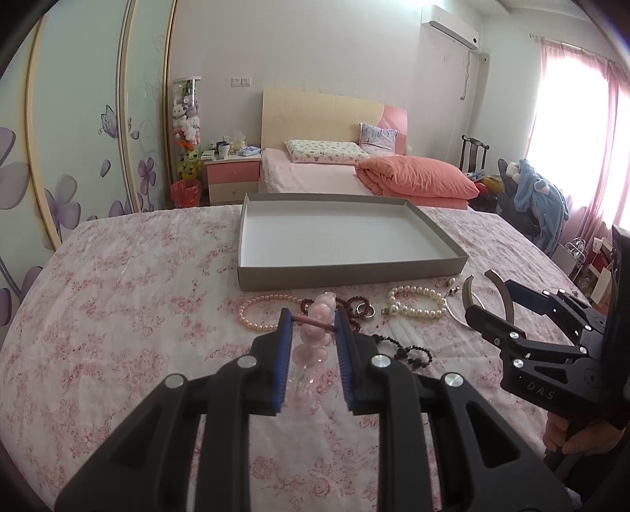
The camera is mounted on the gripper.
<question>Which one is closer up, the point at (474, 338) or the point at (368, 389)?</question>
<answer>The point at (368, 389).</answer>
<question>How far from the point at (313, 418) is the point at (178, 142)?</question>
<answer>217.7 centimeters.</answer>
<question>Need depth of the point at (369, 300) from the camera.</question>
<answer>27.8 centimeters.</answer>
<question>how far away is the point at (284, 430) from the camera in this shot</question>
<answer>15.1 centimeters.</answer>
